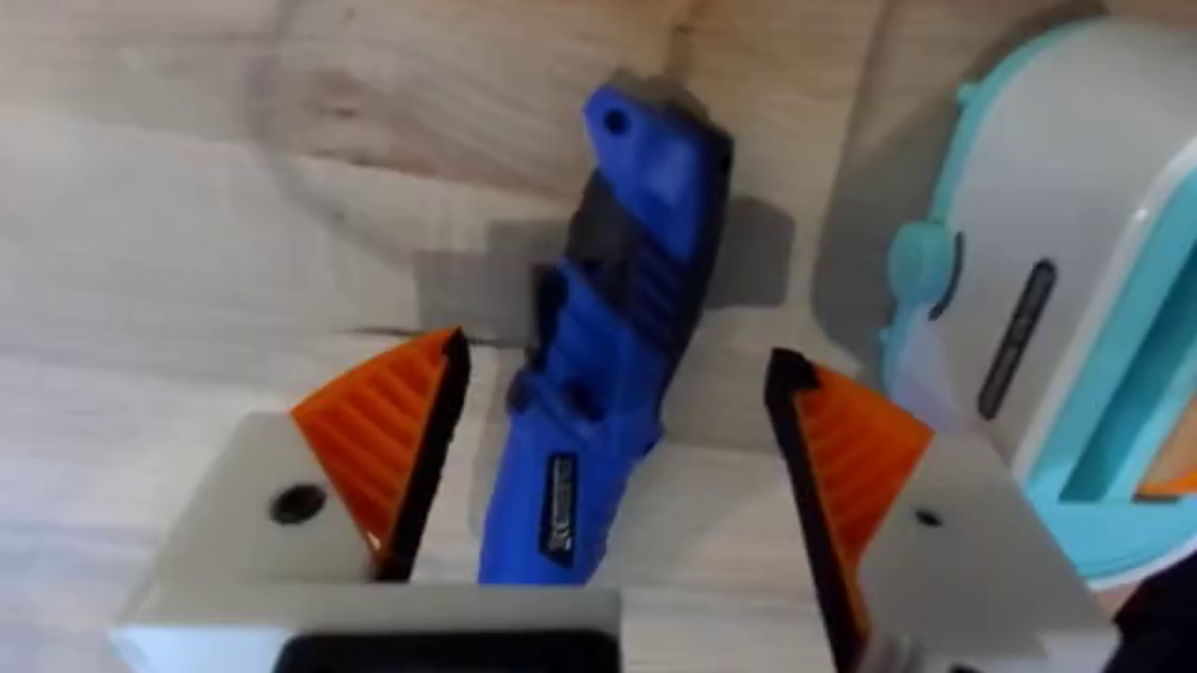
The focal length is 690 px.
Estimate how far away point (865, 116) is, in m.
0.214
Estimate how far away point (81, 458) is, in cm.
26.7
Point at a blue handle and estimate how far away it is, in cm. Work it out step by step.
Position in the image: (603, 374)
Endpoints: (538, 326), (677, 362)
Span in the image = √((677 − 538)² + (362 − 326)²) = 144 px
Actual span ≈ 4.5 cm
Distance from the camera = focal length × actual span ÷ span in the image = 690 × 4.5 ÷ 144 = 21.6 cm
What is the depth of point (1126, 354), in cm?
14.6
